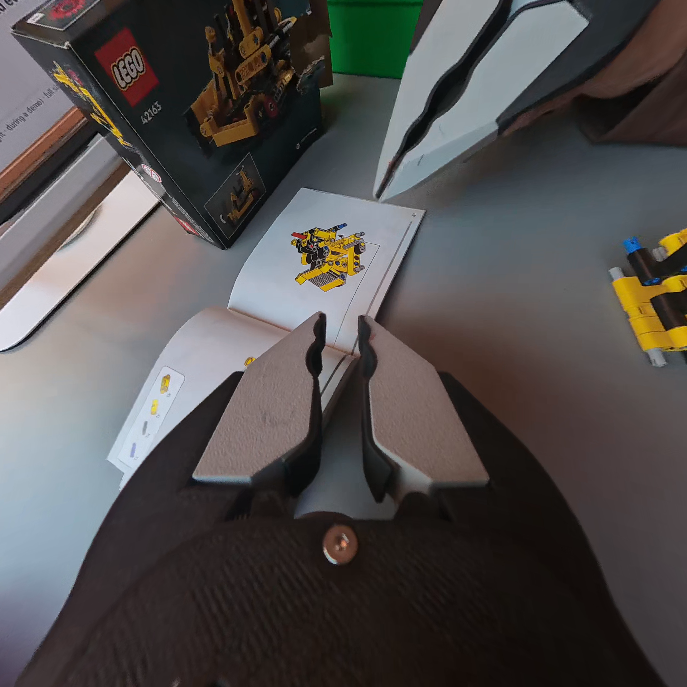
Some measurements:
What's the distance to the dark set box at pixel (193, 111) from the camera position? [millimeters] The depth is 159 millimeters.
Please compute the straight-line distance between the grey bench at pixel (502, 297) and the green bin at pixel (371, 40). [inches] Estimated: 10.1 inches.
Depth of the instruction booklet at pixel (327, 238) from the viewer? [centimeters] Roughly 20.5 centimeters from the viewpoint.
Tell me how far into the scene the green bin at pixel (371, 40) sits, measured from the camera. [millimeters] It's 250 millimeters away.
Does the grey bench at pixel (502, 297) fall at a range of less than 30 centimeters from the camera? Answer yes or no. yes
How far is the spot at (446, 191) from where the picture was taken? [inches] I'd estimate 8.1 inches.
